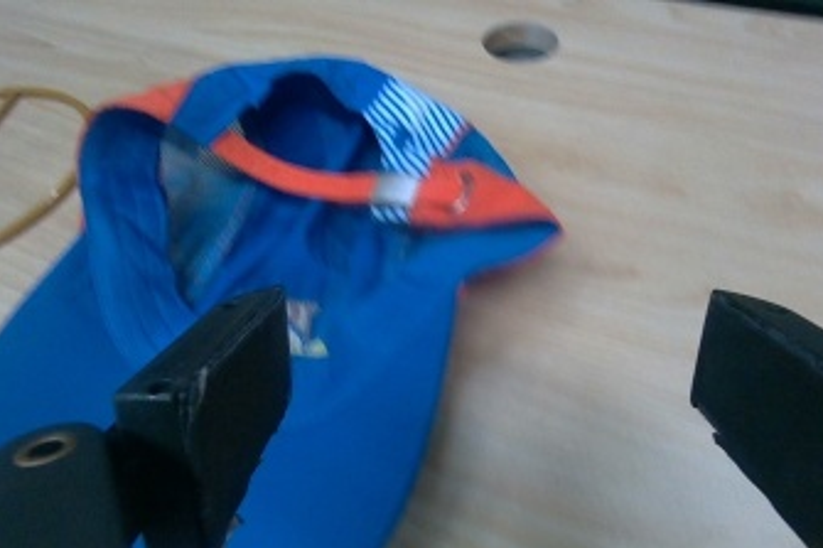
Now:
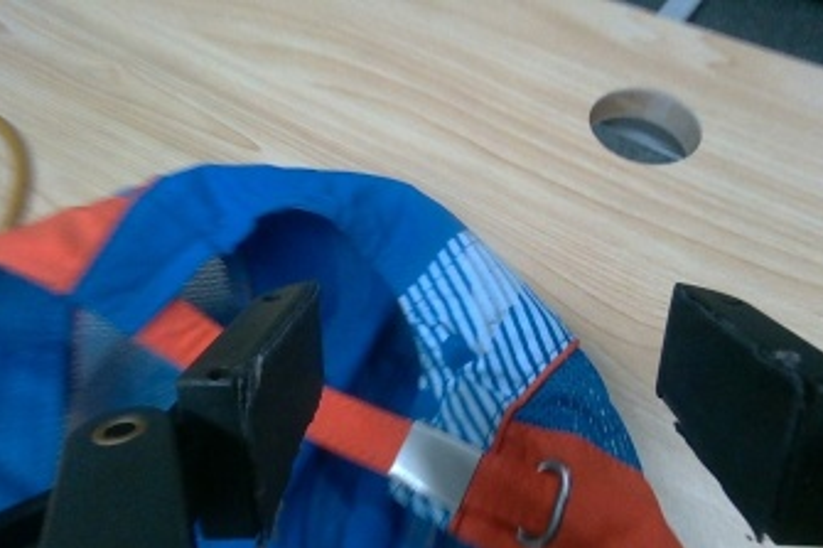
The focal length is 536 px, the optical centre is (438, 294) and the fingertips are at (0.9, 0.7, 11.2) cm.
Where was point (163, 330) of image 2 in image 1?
[224, 143]
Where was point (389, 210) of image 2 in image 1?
[351, 75]
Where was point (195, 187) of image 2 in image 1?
[230, 74]
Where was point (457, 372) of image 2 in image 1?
[404, 149]
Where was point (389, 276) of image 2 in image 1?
[356, 107]
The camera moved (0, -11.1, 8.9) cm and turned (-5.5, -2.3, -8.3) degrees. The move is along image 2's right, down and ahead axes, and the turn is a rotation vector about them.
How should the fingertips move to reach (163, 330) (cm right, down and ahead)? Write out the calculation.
Match in image 1: (224, 143)
Lens distortion: small
With the camera's turn undone = (224, 143) rotated by (5.5, 2.3, 8.3) degrees = (270, 60)
Disparity in y = 60 − 330 = -270 px
Pixels from centre = 60 − 294 = -234 px
Depth = (focal length × move down − pixels from centre × move ahead) ÷ disparity = (536 × (-11.1) − (-234) × 8.9) ÷ (-270) = (-5949.6 − (-2082.6)) ÷ (-270) = -3867 ÷ (-270) = 14.3 cm
Right of the camera = (x − centre x) × depth ÷ focal length = (163 − 438) × 14.3 ÷ 536 = -7.3 cm
Down from the camera = (y − centre y) × depth ÷ focal length = (330 − 294) × 14.3 ÷ 536 = 1.0 cm
Offset = (right, down, depth) − fingertips = (-7.3, 1.0, 14.3) − (0.9, 0.7, 11.2) = (-8.2, 0.3, 3.1) cm
If I closed now, would that point be between the fingertips? no
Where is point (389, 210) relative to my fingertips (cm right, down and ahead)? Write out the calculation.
Match in image 1: (351, 75)
Lens distortion: small
With the camera's turn undone = (351, 75) rotated by (5.5, 2.3, 8.3) degrees = (407, 4)
Disparity in y = 4 − 210 = -206 px
Pixels from centre = 4 − 294 = -290 px
Depth = (focal length × move down − pixels from centre × move ahead) ÷ disparity = (536 × (-11.1) − (-290) × 8.9) ÷ (-206) = (-5949.6 − (-2581)) ÷ (-206) = -3368.6 ÷ (-206) = 16.4 cm
Right of the camera = (x − centre x) × depth ÷ focal length = (389 − 438) × 16.4 ÷ 536 = -1.5 cm
Down from the camera = (y − centre y) × depth ÷ focal length = (210 − 294) × 16.4 ÷ 536 = -2.6 cm
Offset = (right, down, depth) − fingertips = (-1.5, -2.6, 16.4) − (0.9, 0.7, 11.2) = (-2.4, -3.3, 5.2) cm
If I closed now, would that point be between the fingertips? no
